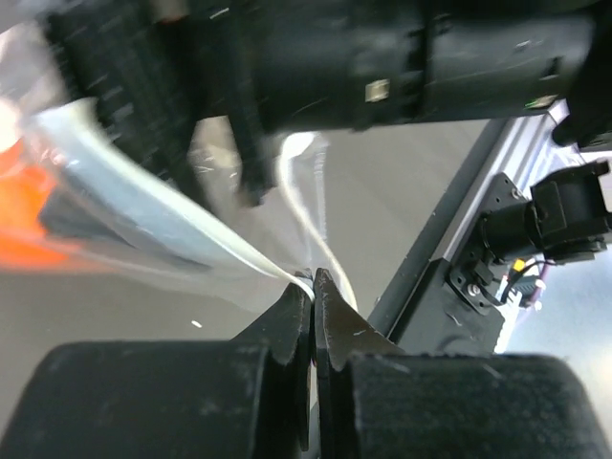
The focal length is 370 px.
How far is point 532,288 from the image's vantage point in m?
0.484

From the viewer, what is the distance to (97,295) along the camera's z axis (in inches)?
9.83

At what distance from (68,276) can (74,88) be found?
201 mm

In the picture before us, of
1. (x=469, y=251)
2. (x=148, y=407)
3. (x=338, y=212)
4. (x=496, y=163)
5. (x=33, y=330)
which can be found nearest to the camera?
(x=148, y=407)

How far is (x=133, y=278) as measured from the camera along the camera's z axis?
26.3cm

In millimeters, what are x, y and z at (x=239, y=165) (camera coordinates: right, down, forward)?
(-26, -23, 135)

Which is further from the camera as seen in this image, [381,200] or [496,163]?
[496,163]

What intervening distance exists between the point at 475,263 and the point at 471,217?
0.061m

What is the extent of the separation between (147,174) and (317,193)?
10.06 inches

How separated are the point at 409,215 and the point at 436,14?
314 mm

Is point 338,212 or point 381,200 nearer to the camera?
point 338,212

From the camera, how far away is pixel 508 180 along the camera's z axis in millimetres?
503

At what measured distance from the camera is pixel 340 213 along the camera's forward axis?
0.366 metres

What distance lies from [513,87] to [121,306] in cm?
25.8

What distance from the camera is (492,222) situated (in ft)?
1.421

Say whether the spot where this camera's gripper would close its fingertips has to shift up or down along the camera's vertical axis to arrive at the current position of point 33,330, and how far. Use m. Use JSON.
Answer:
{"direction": "down", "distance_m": 0.043}

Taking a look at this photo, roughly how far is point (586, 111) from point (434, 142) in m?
0.344

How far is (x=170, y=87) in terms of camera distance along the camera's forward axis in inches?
3.91

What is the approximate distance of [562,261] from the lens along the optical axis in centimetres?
37.0

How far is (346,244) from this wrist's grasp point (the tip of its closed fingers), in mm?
215

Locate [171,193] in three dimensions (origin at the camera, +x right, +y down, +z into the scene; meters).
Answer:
(-0.042, -0.011, 0.111)

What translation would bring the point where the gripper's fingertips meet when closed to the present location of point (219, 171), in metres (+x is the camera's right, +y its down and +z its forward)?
(-0.051, -0.051, 0.055)

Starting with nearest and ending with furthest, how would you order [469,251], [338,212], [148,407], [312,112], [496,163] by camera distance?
[148,407]
[312,112]
[338,212]
[469,251]
[496,163]

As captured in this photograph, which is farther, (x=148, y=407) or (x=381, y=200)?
(x=381, y=200)

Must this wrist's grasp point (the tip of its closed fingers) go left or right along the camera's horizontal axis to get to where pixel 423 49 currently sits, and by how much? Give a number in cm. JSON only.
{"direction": "right", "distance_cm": 3.4}

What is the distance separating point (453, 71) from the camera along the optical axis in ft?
0.380

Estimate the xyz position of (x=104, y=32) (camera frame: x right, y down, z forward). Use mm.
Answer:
(-45, -43, 80)
